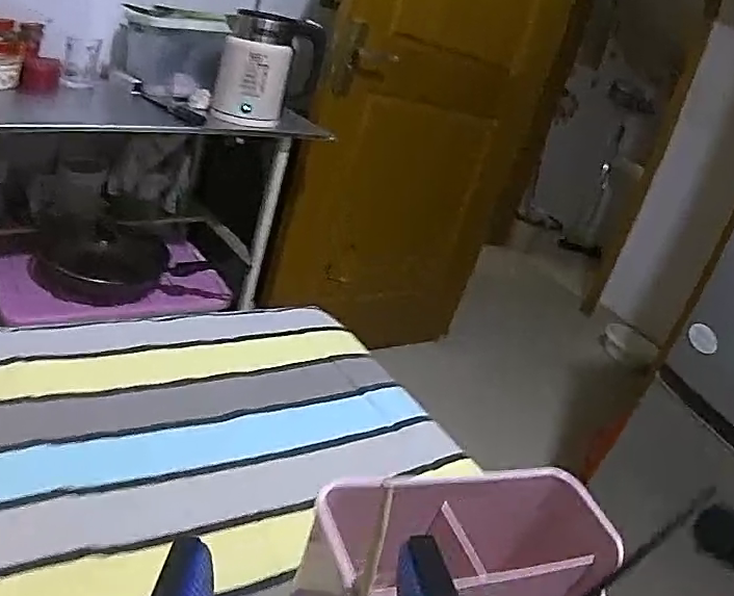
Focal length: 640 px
How far is the surface at (637, 200) from where the picture was taken?
A) 1.92 metres B) 4.37 metres C) 2.90 metres D) 6.59 metres
C
Distance of the surface at (693, 590) from the lens?
A) 1.06 metres B) 1.88 metres
A
Not the pixel distance, the real one: how far is the surface at (687, 547) from the surface at (637, 200)?
A) 3.25 metres B) 1.44 metres C) 0.96 metres D) 2.16 metres
D
Given the surface at (630, 59) and the surface at (687, 547), return the one farther from the camera.
A) the surface at (630, 59) B) the surface at (687, 547)
A
Compare the surface at (221, 560) with the surface at (237, 119): which one is closer to the camera?
A) the surface at (221, 560) B) the surface at (237, 119)
A
